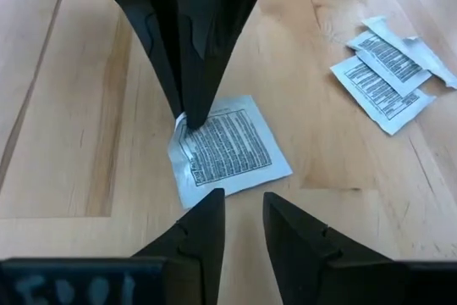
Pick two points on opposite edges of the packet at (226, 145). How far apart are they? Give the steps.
Actual size ≈ 5.5 cm
Edges: (171, 165), (270, 131)
Size in pixels = √((270 - 171)² + (165 - 131)²) = 105 px
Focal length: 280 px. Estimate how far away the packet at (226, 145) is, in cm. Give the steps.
Distance from the camera = focal length · actual size / size in pixels = 280 · 5.5 / 105 = 14.7 cm
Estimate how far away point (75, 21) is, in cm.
15.9
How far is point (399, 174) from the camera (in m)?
0.148
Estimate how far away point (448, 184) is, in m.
0.151
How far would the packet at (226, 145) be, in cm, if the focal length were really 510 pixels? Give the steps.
Distance from the camera = focal length · actual size / size in pixels = 510 · 5.5 / 105 = 26.7 cm
